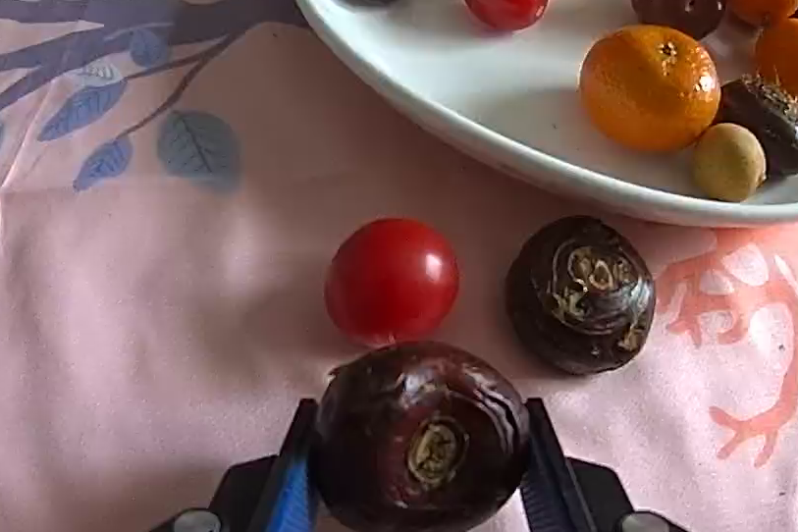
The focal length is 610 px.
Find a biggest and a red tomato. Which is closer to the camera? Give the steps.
Biggest: pixel (650, 87), depth ≈ 16.2 cm
Red tomato: pixel (392, 281), depth ≈ 13.3 cm
Comparison: 13.3 < 16.2
Closer to the camera: red tomato
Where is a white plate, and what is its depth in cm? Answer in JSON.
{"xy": [419, 60], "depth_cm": 19.9}
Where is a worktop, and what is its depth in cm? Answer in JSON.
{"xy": [26, 374], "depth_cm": 13.4}
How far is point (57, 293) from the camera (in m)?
0.15
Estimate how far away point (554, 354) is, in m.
0.14
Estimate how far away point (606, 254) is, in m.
0.15
